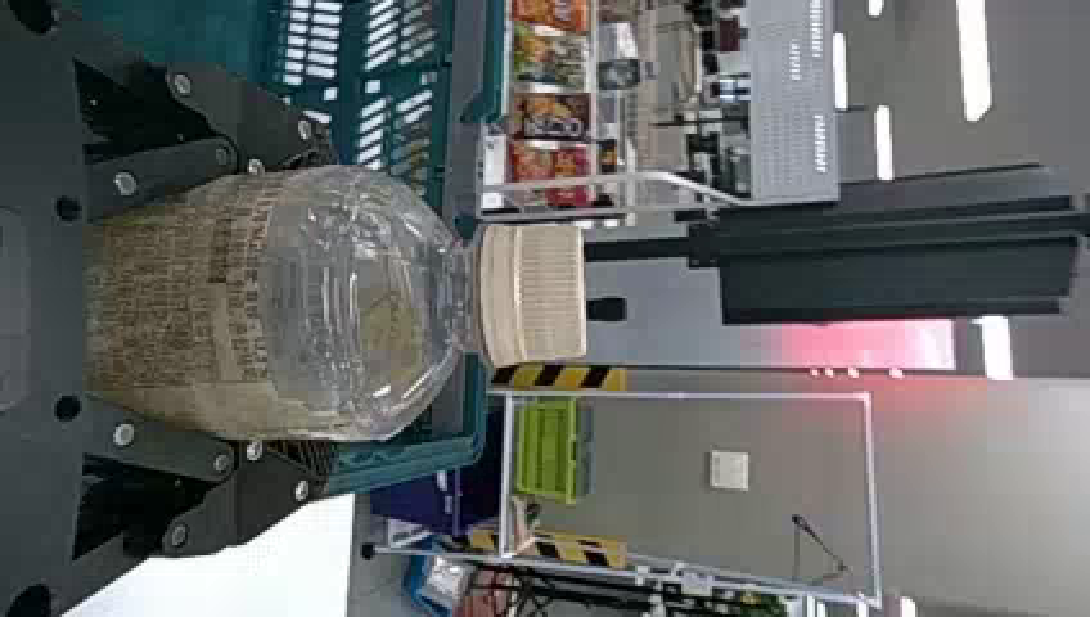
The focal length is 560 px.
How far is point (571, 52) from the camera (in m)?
1.525
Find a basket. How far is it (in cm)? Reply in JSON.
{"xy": [553, 469], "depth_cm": 181.5}
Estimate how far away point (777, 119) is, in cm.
135.1
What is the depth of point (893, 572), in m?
1.709
